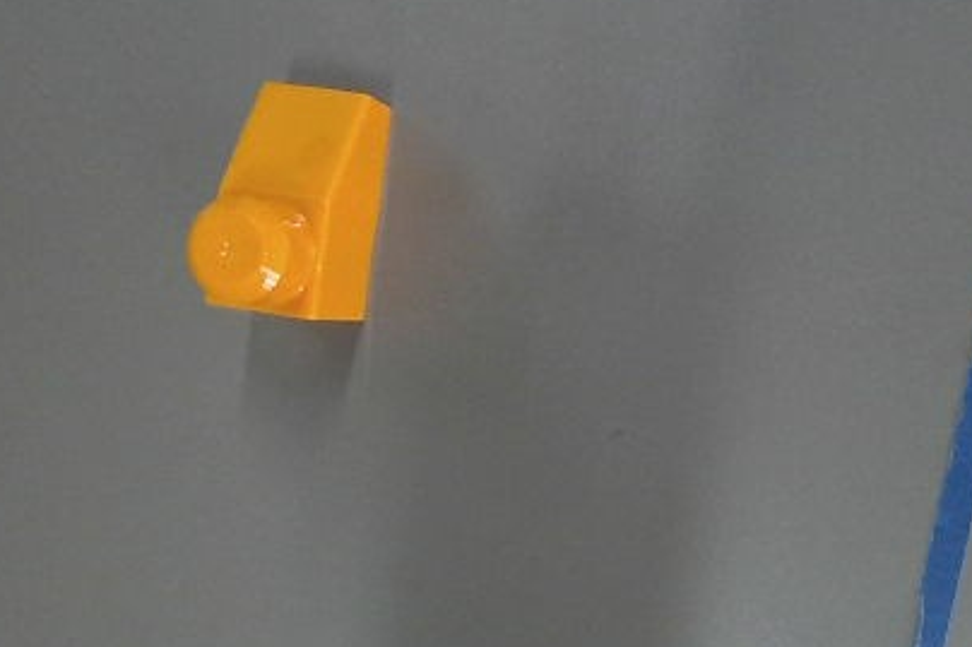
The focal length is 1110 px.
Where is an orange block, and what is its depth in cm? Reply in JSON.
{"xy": [280, 244], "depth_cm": 27.8}
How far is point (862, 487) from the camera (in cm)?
31.3
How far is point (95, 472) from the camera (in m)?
0.340
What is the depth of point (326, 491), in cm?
33.2
